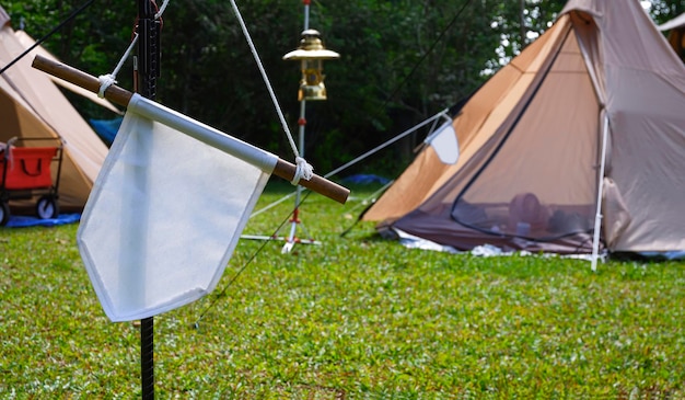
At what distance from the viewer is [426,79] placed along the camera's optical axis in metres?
15.4

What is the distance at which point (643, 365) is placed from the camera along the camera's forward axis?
394cm

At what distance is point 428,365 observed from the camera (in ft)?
12.7

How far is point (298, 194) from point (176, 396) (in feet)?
10.8

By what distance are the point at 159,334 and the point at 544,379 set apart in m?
1.81

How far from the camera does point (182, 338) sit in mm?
4184

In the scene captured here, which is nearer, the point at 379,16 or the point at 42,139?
the point at 42,139

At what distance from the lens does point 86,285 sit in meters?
5.28

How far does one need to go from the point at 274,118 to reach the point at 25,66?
7015 millimetres

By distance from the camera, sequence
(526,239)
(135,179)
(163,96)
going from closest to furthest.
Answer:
1. (135,179)
2. (526,239)
3. (163,96)

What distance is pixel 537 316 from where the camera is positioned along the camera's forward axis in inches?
190

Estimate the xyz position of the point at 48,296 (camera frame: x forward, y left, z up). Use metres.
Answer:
(4.92, 1.64, -0.54)

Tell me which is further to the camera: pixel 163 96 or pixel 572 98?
pixel 163 96

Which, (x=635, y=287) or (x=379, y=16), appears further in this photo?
(x=379, y=16)

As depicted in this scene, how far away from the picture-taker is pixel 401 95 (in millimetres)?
15523

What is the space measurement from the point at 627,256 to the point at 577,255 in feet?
1.28

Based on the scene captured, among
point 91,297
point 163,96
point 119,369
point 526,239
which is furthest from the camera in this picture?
point 163,96

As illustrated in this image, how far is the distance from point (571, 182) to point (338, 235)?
2049 millimetres

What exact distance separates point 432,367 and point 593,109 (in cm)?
397

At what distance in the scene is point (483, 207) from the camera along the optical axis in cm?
715

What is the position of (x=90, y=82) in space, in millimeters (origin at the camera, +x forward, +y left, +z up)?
(2266, 648, 301)

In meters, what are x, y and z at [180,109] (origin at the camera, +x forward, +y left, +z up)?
(14.62, 2.69, 1.50)

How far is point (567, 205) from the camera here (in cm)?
702
